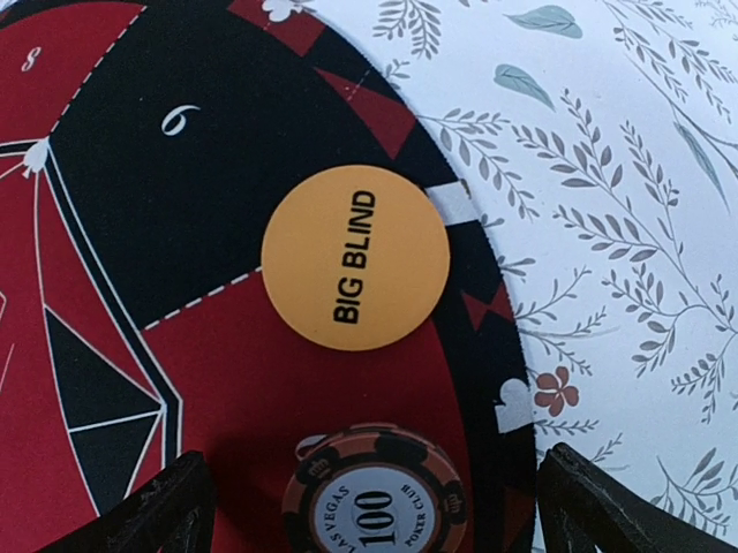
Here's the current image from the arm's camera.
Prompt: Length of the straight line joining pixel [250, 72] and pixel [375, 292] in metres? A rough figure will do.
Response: 0.08 metres

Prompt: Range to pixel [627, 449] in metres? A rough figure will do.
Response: 0.10 metres

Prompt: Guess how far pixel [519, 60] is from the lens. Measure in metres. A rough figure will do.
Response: 0.12 metres

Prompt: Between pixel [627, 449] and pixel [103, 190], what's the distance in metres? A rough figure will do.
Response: 0.19 metres

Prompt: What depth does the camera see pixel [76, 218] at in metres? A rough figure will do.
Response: 0.11 metres

